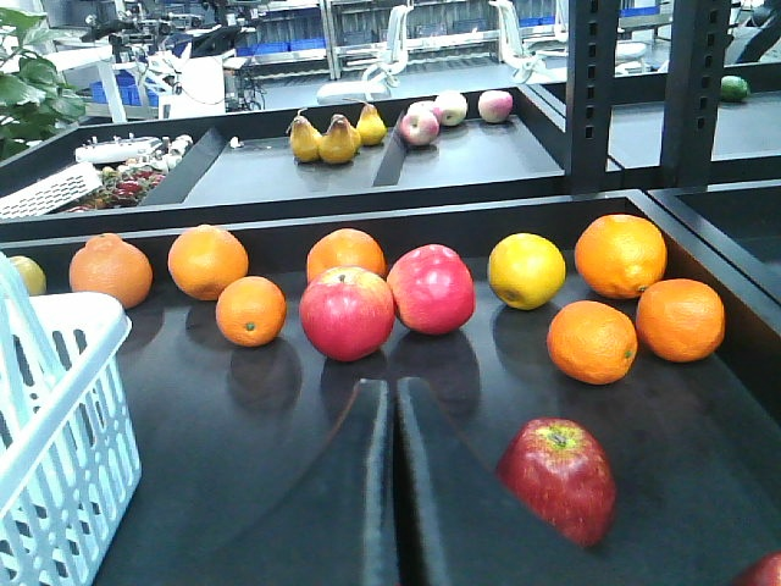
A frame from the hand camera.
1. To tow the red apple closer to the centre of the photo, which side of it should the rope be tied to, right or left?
left
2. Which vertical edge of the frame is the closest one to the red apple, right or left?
right
